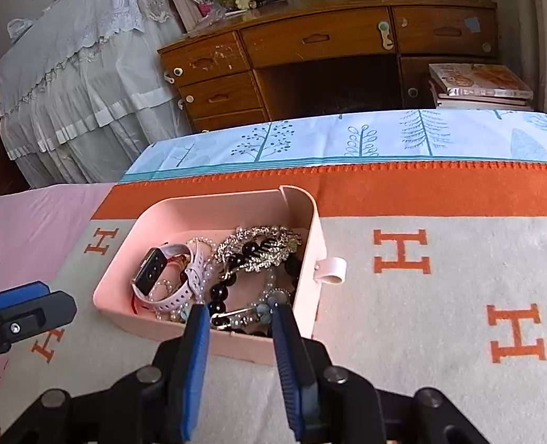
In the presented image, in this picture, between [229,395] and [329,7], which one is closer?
[229,395]

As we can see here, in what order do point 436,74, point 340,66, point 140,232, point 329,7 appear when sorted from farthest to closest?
point 340,66 → point 329,7 → point 436,74 → point 140,232

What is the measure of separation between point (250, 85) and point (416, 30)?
2.006 ft

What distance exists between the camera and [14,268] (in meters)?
0.632

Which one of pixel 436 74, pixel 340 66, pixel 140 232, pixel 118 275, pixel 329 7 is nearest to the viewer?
pixel 118 275

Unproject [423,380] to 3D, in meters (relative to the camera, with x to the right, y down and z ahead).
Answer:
(0.097, 0.098, 0.168)

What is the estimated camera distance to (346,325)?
21.2 centimetres

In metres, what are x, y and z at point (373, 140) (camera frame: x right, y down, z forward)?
(0.119, -0.096, 0.357)

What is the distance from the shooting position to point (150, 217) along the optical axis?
30.3 centimetres

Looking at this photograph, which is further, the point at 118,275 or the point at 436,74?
the point at 436,74

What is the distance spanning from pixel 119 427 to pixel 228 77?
46.03 inches

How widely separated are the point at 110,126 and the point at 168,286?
124.9 centimetres

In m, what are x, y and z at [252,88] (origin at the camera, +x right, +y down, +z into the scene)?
(-0.068, -0.483, 1.083)

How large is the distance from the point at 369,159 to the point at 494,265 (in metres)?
0.178

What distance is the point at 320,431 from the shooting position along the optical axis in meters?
0.065

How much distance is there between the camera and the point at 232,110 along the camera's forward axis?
1.175 metres

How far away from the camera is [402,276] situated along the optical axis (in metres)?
0.226

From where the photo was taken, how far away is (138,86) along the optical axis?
1.117m

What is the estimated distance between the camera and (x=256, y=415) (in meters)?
0.182

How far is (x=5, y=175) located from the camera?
2300mm

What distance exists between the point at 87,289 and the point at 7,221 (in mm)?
943

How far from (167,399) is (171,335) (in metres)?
0.159

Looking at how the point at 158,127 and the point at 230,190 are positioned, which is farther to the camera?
the point at 158,127
